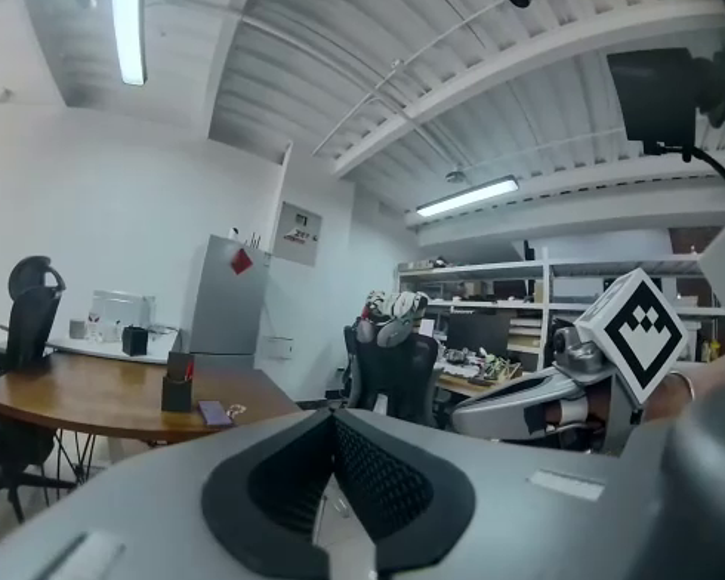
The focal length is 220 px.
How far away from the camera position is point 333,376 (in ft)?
8.309

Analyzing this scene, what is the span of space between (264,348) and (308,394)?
77.2 centimetres

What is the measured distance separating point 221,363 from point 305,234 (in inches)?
59.82

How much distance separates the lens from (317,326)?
239.1 centimetres

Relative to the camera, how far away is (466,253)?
384.1 cm

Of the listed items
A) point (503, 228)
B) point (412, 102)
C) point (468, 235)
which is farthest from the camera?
point (468, 235)

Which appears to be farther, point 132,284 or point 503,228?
point 503,228

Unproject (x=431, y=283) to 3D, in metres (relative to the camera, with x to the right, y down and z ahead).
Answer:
(1.087, -0.110, 3.512)

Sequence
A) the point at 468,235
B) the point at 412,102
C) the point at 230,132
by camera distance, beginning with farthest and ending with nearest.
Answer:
1. the point at 468,235
2. the point at 230,132
3. the point at 412,102

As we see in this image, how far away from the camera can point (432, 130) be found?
1.923 metres

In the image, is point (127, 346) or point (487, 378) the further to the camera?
point (487, 378)

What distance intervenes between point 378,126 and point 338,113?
1.360ft

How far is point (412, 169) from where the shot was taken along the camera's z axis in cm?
262.0

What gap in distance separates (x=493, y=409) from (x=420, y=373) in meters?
1.097

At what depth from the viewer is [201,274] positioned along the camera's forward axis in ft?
4.184

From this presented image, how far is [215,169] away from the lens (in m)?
1.810

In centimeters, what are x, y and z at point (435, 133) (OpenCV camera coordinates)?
(74.9, -152.9, 195.2)

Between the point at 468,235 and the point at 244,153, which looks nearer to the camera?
the point at 244,153

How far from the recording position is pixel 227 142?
6.418ft

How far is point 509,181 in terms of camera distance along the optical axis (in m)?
1.845

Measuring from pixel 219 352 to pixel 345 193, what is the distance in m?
2.275

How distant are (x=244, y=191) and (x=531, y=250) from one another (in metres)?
5.886

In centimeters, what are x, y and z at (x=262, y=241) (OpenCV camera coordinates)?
(-101.4, -50.7, 213.0)
